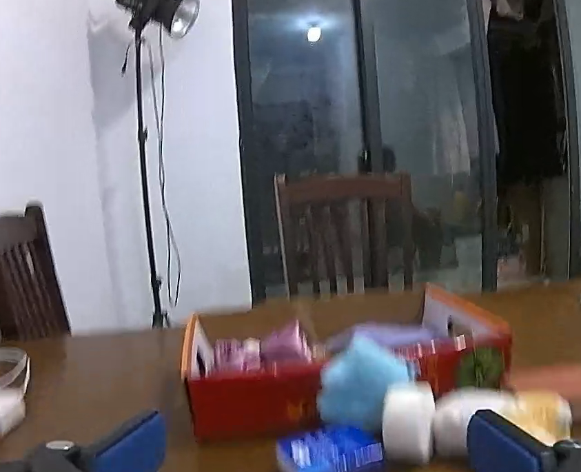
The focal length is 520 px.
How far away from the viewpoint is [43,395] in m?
0.575

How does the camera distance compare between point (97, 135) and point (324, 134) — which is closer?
point (97, 135)

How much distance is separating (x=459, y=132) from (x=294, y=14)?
0.964 metres

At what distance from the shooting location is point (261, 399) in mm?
444

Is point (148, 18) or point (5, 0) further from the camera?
point (148, 18)

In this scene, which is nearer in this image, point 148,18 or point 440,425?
point 440,425

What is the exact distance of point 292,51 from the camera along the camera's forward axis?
7.375 feet

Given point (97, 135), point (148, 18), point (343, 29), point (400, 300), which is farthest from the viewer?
point (343, 29)

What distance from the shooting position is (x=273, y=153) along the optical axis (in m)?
2.291

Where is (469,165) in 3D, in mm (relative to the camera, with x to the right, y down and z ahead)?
(872, -358, 2406)

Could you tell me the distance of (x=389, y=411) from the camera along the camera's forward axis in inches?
15.06

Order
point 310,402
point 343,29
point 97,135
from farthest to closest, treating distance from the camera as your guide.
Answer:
point 343,29, point 97,135, point 310,402

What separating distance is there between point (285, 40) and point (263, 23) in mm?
130

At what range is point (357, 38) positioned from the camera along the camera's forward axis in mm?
2265

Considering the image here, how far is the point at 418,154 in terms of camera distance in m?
2.380

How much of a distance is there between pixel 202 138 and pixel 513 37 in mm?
1756

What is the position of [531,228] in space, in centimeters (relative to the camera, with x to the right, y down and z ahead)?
(136.5, -6.7, 271.0)

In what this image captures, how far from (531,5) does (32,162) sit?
2612 millimetres

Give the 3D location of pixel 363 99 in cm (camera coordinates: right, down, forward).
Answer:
(32.8, -63.1, 229.3)

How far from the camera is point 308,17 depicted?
223.5 cm

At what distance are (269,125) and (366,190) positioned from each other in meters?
0.916

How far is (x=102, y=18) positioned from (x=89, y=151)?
23.79 inches

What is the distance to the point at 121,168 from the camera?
206.1 centimetres
